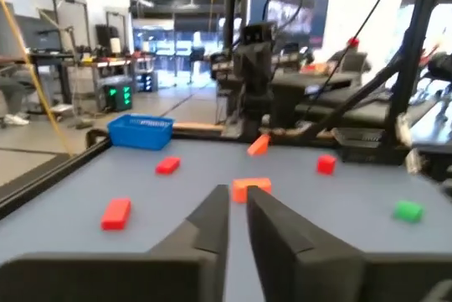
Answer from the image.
Is the red block at column 115, row 218 higher or lower than the gripper's aim point in the wrist camera, and by what distance? A rough figure will do. -> 16 centimeters down relative to the gripper axis.
What is the projected distance from the fingertips to the red block at column 115, row 218 along the approach direction? A rough figure will do. -> 23 centimeters along the approach axis.
Which way should I jog the tool to line it up with the red block at column 115, row 218, left or right? -> That's left.
